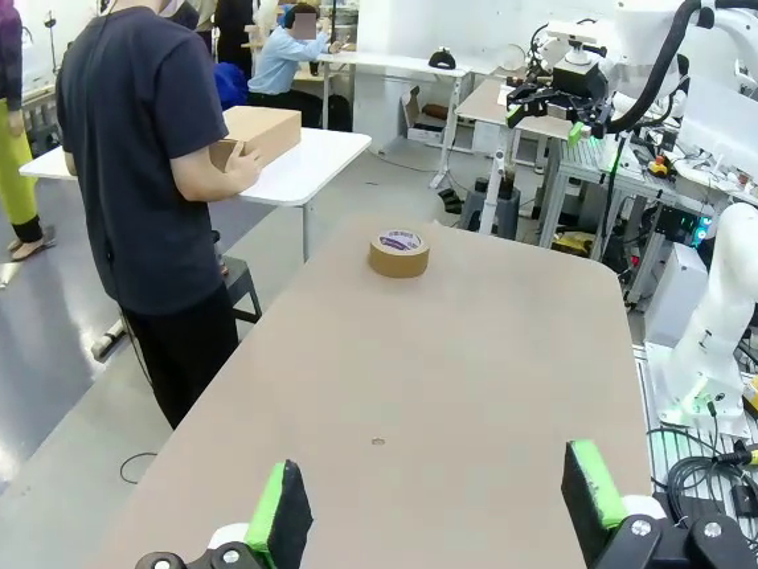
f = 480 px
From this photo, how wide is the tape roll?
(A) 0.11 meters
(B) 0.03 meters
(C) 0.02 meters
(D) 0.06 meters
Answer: (A) 0.11 meters
